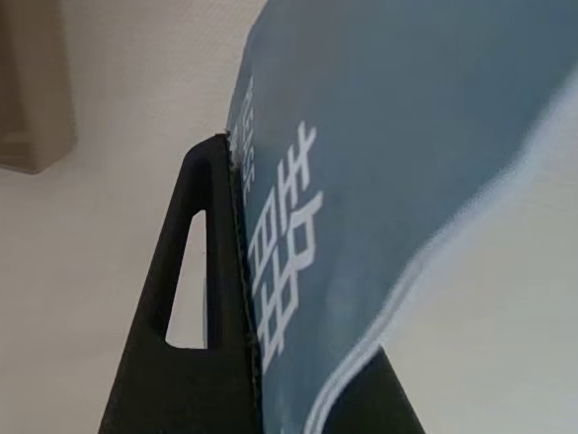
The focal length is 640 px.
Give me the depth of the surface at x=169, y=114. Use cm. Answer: 19.2cm.
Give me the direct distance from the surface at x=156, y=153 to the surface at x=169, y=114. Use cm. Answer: 1.8cm.
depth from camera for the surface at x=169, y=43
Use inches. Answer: 6.9in.
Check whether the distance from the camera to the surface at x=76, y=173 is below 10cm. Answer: No.
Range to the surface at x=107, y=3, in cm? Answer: 17.4cm.
